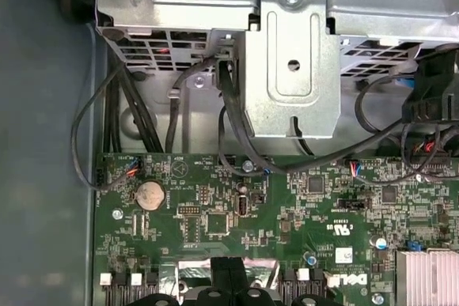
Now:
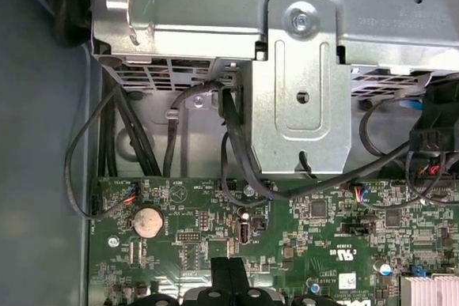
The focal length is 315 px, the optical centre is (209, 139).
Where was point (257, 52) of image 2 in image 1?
[251, 24]
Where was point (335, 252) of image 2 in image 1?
[332, 227]
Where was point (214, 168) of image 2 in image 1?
[214, 145]
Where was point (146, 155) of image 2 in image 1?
[148, 133]
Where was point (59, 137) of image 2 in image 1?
[66, 109]
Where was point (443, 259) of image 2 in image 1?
[439, 235]
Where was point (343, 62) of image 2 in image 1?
[333, 32]
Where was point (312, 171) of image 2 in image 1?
[303, 136]
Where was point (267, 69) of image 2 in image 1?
[260, 38]
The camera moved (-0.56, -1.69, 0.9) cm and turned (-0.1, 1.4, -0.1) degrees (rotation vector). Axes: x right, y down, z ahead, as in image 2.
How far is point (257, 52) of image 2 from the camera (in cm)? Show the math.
Match in image 1: (251, 24)
Lens distortion: small
Corrected for the turn = (251, 24) rotated by (0.1, -1.4, 0.1) degrees = (243, 24)
Shift in y = 24 − 52 = -28 px
Pixels from centre = 24 − 139 = -115 px
Depth = (focal length × move down − pixels from centre × move ahead) ÷ shift = (315 × (-1.69) − (-115) × 0.9) ÷ (-28) = (-532.35 − (-103.5)) ÷ (-28) = -428.85 ÷ (-28) = 15.3 cm
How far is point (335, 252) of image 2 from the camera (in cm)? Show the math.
Match in image 1: (332, 227)
Lens distortion: small
Corrected for the turn = (332, 227) rotated by (0.1, -1.4, 0.1) degrees = (323, 226)
Shift in y = 226 − 252 = -26 px
Pixels from centre = 226 − 139 = 87 px
Depth = (focal length × move down − pixels from centre × move ahead) ÷ shift = (315 × (-1.69) − 87 × 0.9) ÷ (-26) = (-532.35 − 78.3) ÷ (-26) = -610.65 ÷ (-26) = 23.5 cm
